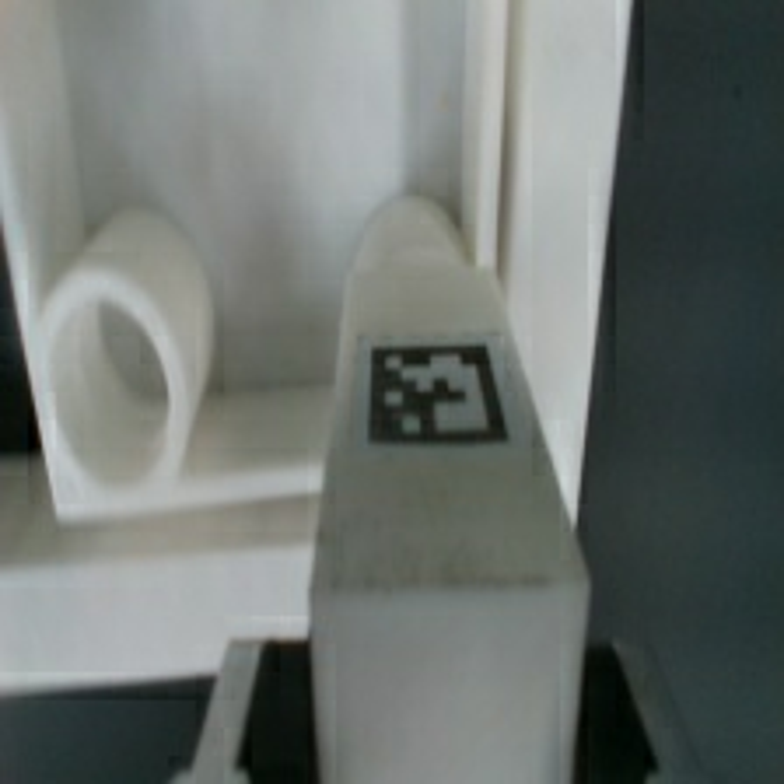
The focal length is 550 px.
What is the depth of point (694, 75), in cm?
14.3
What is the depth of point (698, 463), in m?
0.17
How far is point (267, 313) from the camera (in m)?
0.15
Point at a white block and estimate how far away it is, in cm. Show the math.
Position in the image: (449, 589)
Edges: (323, 519), (565, 519)
Size in the image = 565 - 323 = 242 px
True size ~ 3.1 cm
Distance = focal length * true size / size in the image = 550 * 3.1 / 242 = 7.0 cm
